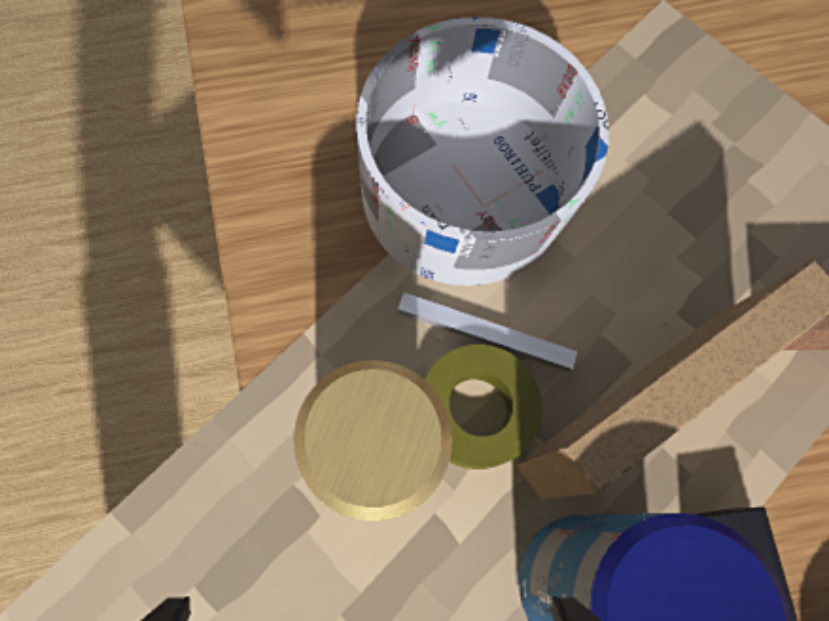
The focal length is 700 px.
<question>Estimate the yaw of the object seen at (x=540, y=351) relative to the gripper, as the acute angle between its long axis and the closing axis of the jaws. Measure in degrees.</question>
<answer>20</answer>
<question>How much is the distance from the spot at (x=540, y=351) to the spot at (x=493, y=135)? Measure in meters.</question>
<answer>0.130</answer>
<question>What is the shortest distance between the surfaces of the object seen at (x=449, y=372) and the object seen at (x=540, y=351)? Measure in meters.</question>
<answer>0.005</answer>
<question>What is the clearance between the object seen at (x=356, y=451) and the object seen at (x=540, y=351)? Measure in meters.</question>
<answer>0.055</answer>
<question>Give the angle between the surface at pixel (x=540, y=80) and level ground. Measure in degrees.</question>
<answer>89</answer>
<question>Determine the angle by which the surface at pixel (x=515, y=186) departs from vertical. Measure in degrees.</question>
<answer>90</answer>
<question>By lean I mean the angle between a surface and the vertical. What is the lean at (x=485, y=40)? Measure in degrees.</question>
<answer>1</answer>
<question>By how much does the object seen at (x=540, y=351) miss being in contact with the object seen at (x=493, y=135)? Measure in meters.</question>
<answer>0.014</answer>
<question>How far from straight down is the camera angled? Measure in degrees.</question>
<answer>17</answer>
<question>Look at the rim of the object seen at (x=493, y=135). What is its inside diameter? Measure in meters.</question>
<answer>0.112</answer>
